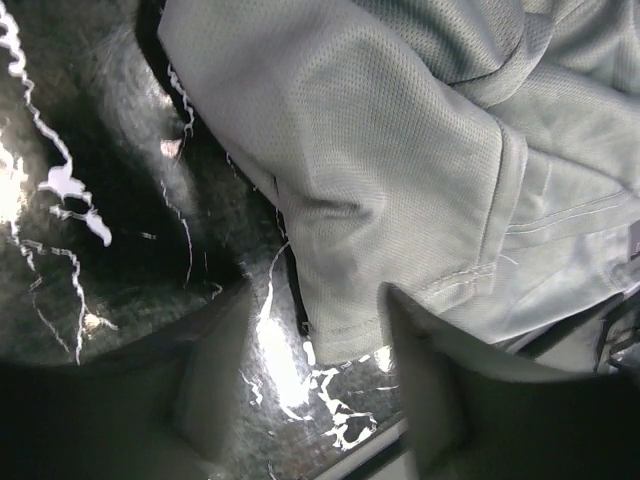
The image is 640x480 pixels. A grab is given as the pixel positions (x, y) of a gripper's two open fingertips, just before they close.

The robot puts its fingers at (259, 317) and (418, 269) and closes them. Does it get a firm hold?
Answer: No

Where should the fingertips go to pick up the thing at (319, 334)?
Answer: [[296, 351], [386, 313]]

